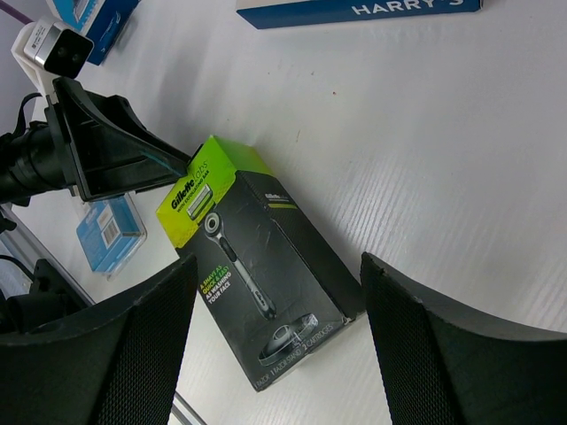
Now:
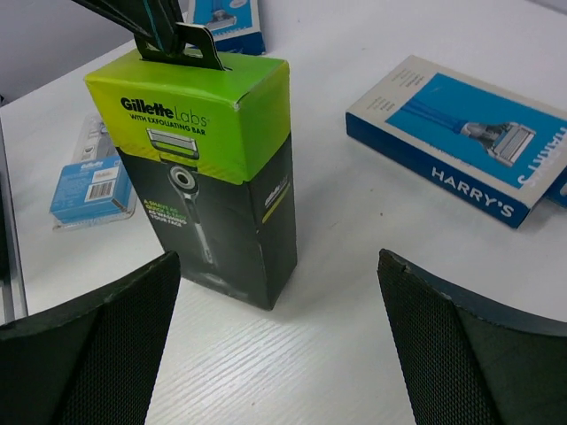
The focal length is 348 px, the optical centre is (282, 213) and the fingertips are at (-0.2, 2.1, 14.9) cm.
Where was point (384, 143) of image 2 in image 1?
[296, 13]
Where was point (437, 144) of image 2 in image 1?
out of view
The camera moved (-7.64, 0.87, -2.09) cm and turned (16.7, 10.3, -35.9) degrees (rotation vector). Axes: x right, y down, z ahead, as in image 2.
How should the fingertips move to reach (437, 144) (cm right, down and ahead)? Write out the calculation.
Match in image 1: out of view, so can't triangulate
Depth: about 31.3 cm
Right of the camera: about 14.1 cm
Down from the camera: about -6.2 cm
From the fingertips = (right, down, depth) - fingertips = (14.1, -6.2, 31.3) - (-0.2, 2.1, 14.9) = (14.3, -8.3, 16.4) cm
If I closed now, would that point be between the fingertips? no
